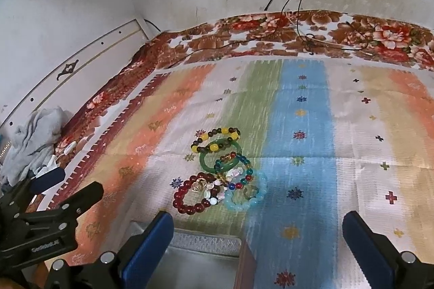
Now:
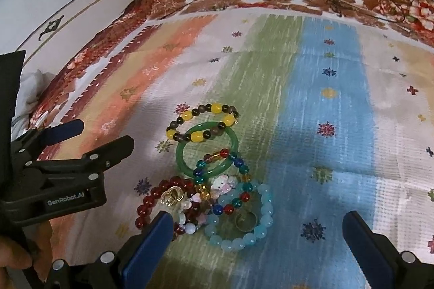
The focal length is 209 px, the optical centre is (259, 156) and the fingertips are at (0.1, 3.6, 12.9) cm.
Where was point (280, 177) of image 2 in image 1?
[270, 165]
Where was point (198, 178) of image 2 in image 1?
[217, 169]
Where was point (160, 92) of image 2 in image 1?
[182, 123]
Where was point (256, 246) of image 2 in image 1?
[258, 205]
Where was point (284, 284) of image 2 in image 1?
[279, 227]
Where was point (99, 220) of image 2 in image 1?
[140, 210]
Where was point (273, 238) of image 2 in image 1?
[268, 200]
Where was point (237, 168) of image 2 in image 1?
[242, 162]
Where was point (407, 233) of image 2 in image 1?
[365, 190]
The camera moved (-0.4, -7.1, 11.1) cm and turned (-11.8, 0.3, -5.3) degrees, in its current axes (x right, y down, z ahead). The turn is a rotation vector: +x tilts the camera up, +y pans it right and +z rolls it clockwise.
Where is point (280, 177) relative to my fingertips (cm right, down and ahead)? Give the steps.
In image 1: (270, 165)
Lens distortion: small
With the camera's turn undone = (270, 165) rotated by (11.8, -0.3, 5.3) degrees = (270, 123)
Disparity in y = 123 − 177 = -54 px
Pixels from centre = 123 − 156 = -33 px
Depth = (focal length × move down − pixels from centre × move ahead) / disparity = (209 × (-7.1) − (-33) × 11.1) / (-54) = (-1483.9 − (-366.3)) / (-54) = -1117.6 / (-54) = 20.7 cm
Right of the camera = (x − centre x) × depth / focal length = (280 − 259) × 20.7 / 209 = 2.1 cm
Down from the camera = (y − centre y) × depth / focal length = (177 − 156) × 20.7 / 209 = 2.1 cm
From the fingertips = (right, down, depth) − fingertips = (2.1, 2.1, 20.7) − (0.1, 3.6, 12.9) = (2.0, -1.5, 7.8) cm
Is that point where the fingertips would close? no
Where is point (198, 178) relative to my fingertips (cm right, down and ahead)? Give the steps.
In image 1: (217, 169)
Lens distortion: small
With the camera's turn undone = (217, 169) rotated by (11.8, -0.3, 5.3) degrees = (216, 122)
Disparity in y = 122 − 178 = -56 px
Pixels from centre = 122 − 156 = -34 px
Depth = (focal length × move down − pixels from centre × move ahead) / disparity = (209 × (-7.1) − (-34) × 11.1) / (-56) = (-1483.9 − (-377.4)) / (-56) = -1106.5 / (-56) = 19.8 cm
Right of the camera ≈ -6.1 cm
Down from the camera ≈ 2.2 cm
From the fingertips = (right, down, depth) − fingertips = (-6.1, 2.2, 19.8) − (0.1, 3.6, 12.9) = (-6.2, -1.4, 6.9) cm
Is that point where the fingertips would close? no
